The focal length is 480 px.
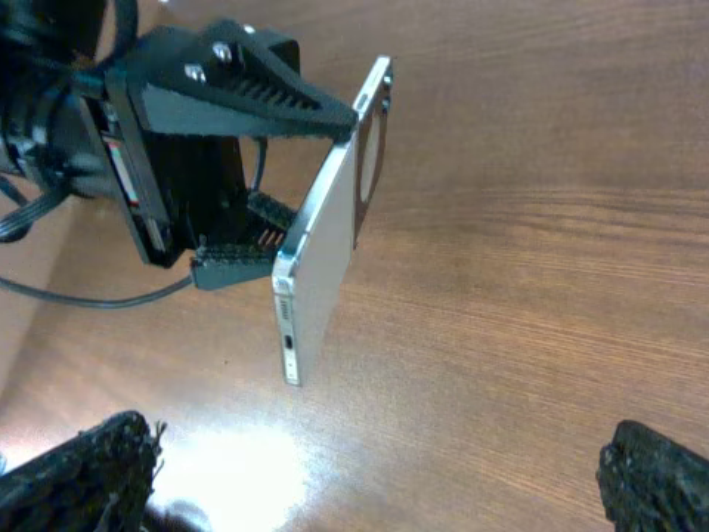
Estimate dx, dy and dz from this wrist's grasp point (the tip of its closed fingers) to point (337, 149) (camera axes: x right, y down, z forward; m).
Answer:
(-0.012, -0.079, 0.090)

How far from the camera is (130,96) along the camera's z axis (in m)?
0.176

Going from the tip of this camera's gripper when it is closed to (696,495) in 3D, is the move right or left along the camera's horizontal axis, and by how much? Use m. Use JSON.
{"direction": "right", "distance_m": 0.044}

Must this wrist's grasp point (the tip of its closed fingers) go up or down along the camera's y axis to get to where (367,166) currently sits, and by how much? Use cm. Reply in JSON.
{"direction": "up", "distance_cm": 8.1}

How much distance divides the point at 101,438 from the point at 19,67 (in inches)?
8.23

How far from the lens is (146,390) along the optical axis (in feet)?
1.829

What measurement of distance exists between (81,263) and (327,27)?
0.510 m

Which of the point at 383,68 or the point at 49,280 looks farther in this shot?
the point at 49,280

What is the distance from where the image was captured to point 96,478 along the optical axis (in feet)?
0.262

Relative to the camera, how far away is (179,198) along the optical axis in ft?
0.736

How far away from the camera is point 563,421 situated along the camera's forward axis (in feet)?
0.972

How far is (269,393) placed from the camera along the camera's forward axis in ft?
1.472

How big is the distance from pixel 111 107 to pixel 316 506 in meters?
0.324

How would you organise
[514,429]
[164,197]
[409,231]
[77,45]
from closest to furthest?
[164,197] → [77,45] → [514,429] → [409,231]

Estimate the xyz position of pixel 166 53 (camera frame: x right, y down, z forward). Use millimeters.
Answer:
(-71, -80, 185)

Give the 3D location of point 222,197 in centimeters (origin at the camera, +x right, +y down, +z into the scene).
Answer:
(-7.1, -3.7, 26.3)

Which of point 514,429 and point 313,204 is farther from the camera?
point 514,429

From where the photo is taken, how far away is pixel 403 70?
1.590 ft

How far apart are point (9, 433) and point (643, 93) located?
879 mm

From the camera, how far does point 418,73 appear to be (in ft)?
1.543

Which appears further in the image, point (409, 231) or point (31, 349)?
point (31, 349)

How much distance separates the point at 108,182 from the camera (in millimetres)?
217

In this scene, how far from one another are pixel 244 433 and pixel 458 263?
0.253 metres

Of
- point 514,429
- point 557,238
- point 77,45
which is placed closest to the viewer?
point 77,45

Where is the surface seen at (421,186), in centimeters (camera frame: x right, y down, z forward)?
(6.0, -7.0, 42.3)

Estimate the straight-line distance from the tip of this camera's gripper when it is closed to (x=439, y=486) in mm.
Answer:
268

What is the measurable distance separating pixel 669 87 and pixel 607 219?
106mm
